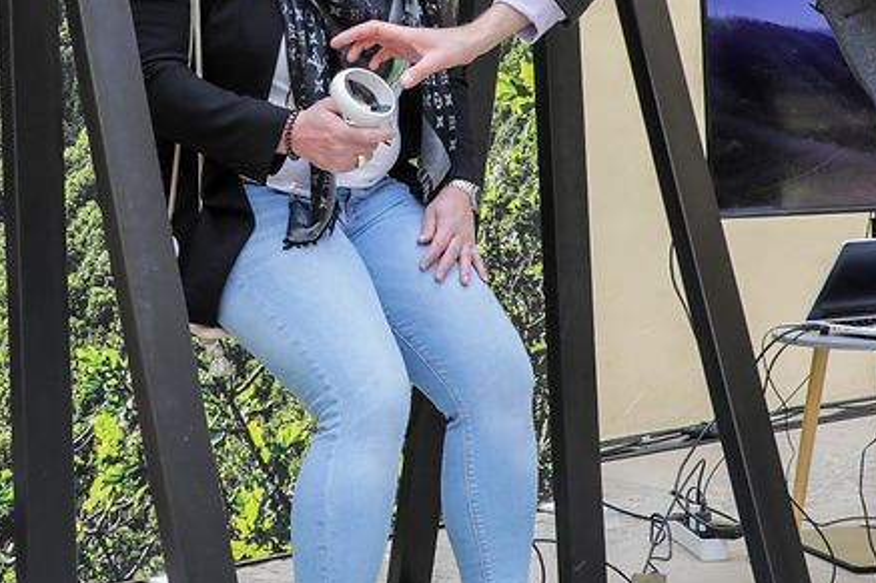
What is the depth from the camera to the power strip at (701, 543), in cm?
385.2
